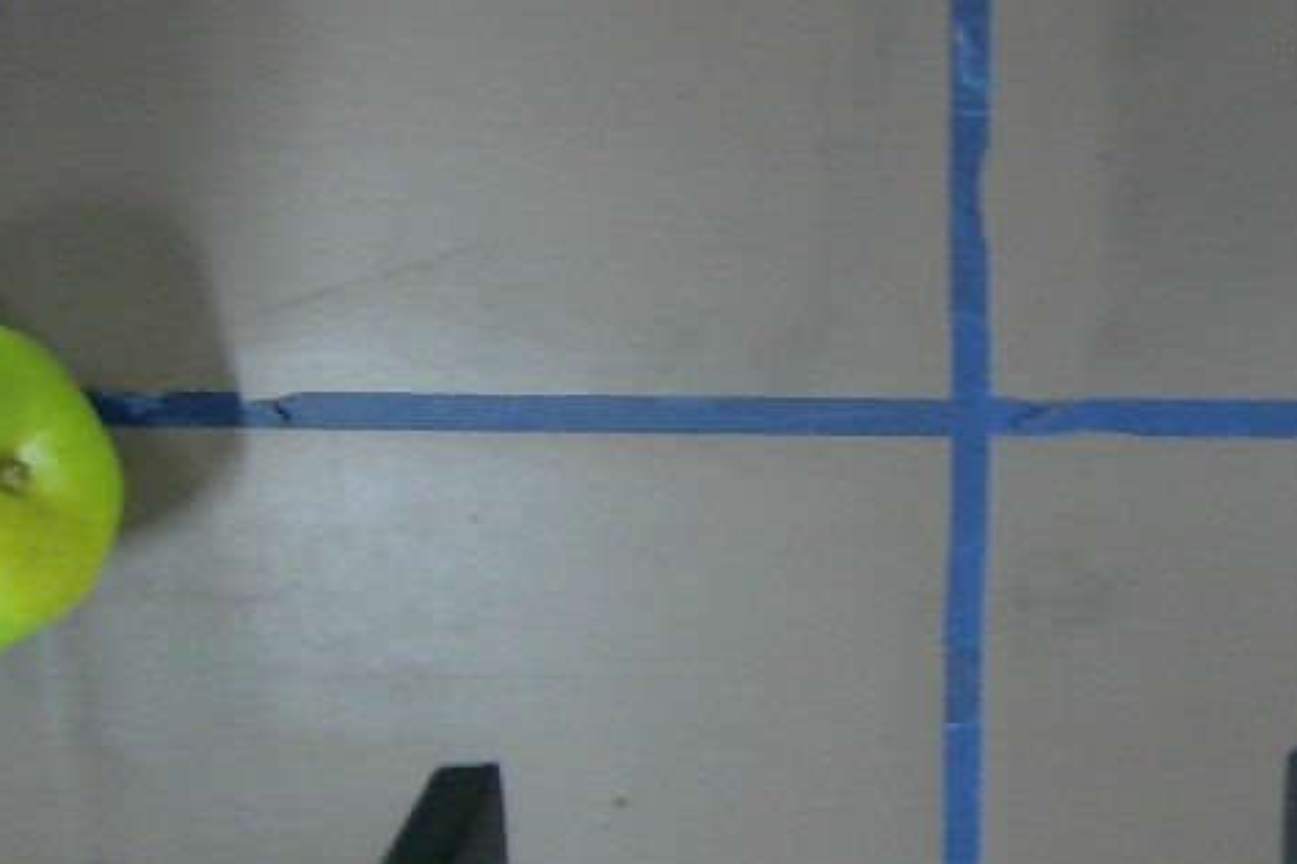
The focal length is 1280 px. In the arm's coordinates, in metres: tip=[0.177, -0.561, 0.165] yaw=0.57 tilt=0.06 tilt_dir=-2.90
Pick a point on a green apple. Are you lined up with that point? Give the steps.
Green apple: pixel (9, 462)
Going straight down, the gripper lands at: (881, 491)
Error right in the image ≈ -0.190 m
Error up in the image ≈ 0.022 m
Image right, in the arm's axes = (cos(yaw), sin(yaw)) = (cos(0.57), sin(0.57)) = (0.842, 0.540)
Image up, in the arm's axes = (-sin(yaw), cos(yaw)) = (-0.540, 0.842)
Move = error right · image right + error up · image up = -0.190 · (0.842, 0.540) + 0.022 · (-0.540, 0.842) = (-0.172, -0.084) m
Target = tip + move = (0.177, -0.561) + (-0.172, -0.084) = (0.005, -0.645) m
Length of the move = √((-0.172)² + (-0.084)²) = 0.191 m
Lined up (within 0.02 m)? 0.191 ≥ 0.02, so no
